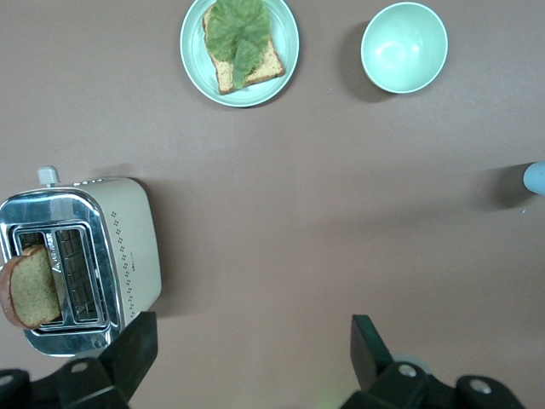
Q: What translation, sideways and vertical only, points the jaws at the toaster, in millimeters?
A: 236 millimetres to the left / 14 millimetres up.
